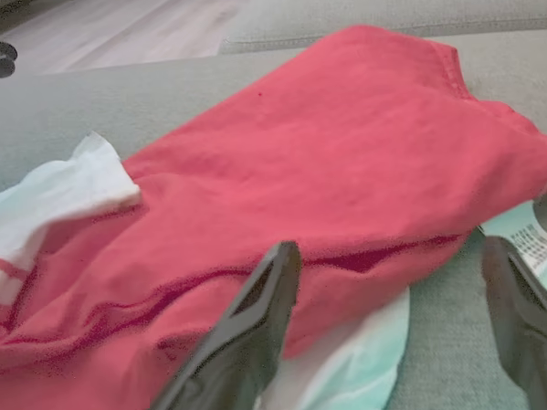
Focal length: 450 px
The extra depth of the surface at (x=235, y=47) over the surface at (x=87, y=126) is 0.29m.
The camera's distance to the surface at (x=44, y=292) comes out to 0.17m.
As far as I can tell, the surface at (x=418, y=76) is 0.22m from the camera.
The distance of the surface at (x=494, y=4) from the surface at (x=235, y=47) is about 0.34m.
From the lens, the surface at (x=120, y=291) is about 0.15m away.
